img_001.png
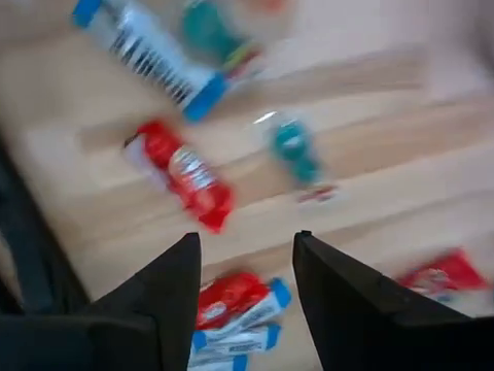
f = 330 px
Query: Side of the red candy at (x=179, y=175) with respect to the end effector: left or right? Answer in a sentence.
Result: The lateral correction needed for the red candy at (x=179, y=175) is to the left.
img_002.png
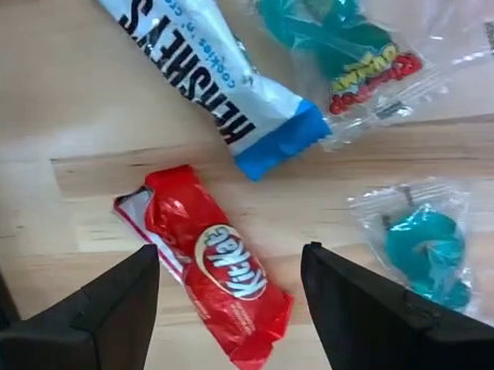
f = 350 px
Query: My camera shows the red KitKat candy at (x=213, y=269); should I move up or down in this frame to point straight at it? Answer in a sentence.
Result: In the gripper's camera frame, the direction toward the red KitKat candy at (x=213, y=269) is down.
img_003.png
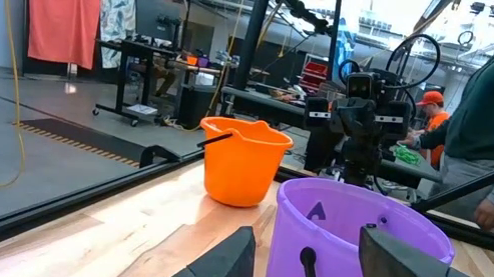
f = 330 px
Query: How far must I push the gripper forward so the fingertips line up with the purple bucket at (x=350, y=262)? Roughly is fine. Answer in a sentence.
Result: The axial distance from the jaws to the purple bucket at (x=350, y=262) is 12 centimetres.
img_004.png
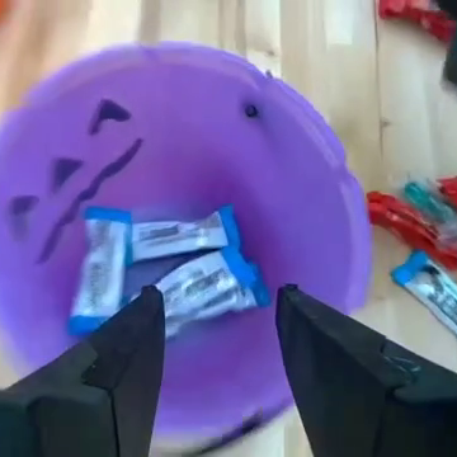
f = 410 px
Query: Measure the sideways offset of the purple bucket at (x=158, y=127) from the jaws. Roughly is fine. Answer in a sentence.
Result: The lateral offset of the purple bucket at (x=158, y=127) from the gripper fingertips is 3 centimetres to the left.
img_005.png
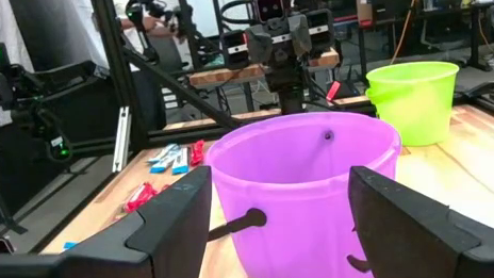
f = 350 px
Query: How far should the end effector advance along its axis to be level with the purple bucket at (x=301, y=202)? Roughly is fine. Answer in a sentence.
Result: Only counting the approach direction, the purple bucket at (x=301, y=202) is forward of the fingertip plane by 11 centimetres.
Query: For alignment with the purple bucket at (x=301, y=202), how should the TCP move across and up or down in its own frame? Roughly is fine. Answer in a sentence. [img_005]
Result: The horizontal and vertical correction to target the purple bucket at (x=301, y=202) is 2 centimetres to the right and 8 centimetres down.
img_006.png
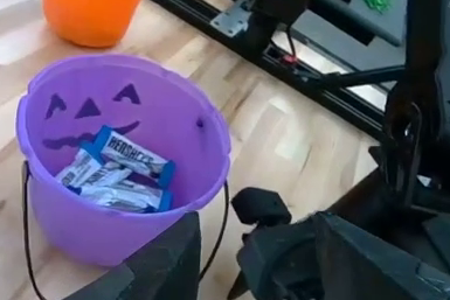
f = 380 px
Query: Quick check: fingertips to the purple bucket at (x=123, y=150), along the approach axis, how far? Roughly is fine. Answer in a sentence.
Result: The axial distance from the jaws to the purple bucket at (x=123, y=150) is 30 centimetres.
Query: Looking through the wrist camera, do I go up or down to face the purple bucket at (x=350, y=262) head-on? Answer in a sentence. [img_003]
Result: To line up on the purple bucket at (x=350, y=262), the camera view shows the gripper should go down.
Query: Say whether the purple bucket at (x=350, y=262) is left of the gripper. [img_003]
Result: no
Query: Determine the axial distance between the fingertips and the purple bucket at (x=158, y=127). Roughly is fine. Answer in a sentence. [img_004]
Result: The approach depth from the fingertips to the purple bucket at (x=158, y=127) is about 17 centimetres.
